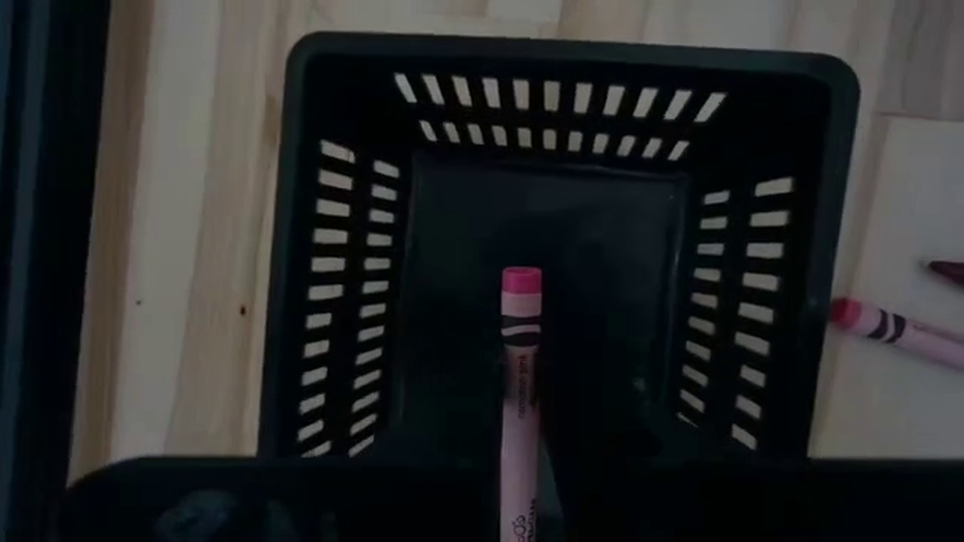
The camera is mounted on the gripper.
How far away along the pointing direction is the magenta crayon @ 865,321 from the gripper fingertips? No need to be exact. Don't use digits.

three centimetres

Estimate how far the magenta crayon @ 865,321 sits to the left or right of the gripper tips. No need to be exact. Don't use digits.

right by ten centimetres

Is the black basket @ 630,166 at a distance of less than 4 centimetres from the tips of the gripper fingers? Answer yes or no.

no

